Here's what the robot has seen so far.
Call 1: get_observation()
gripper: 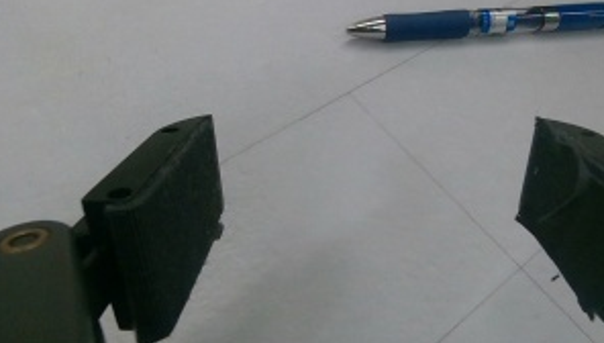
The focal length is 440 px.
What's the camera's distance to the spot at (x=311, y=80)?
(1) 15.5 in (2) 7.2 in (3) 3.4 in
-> 2
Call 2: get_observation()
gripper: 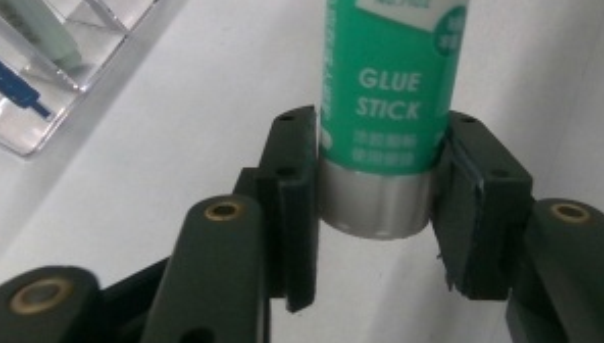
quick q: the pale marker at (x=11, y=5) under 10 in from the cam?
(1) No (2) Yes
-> 2
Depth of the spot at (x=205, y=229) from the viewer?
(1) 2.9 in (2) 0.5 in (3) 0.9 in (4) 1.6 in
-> 1
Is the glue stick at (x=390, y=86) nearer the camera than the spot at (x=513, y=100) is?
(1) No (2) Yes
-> 2
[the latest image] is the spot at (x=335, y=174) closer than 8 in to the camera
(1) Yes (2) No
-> 1
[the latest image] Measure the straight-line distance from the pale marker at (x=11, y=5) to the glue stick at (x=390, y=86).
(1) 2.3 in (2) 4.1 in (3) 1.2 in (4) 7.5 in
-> 4
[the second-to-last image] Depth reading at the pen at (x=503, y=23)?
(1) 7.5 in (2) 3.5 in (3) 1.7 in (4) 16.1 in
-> 1
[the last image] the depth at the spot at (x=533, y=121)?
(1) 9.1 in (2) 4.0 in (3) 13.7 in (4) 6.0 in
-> 4
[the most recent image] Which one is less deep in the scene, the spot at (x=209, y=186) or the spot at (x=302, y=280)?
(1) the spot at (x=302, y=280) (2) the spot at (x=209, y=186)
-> 1
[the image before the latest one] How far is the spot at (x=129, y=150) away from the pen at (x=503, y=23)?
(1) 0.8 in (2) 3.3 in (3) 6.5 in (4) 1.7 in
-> 3
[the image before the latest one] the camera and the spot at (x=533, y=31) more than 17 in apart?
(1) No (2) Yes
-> 1
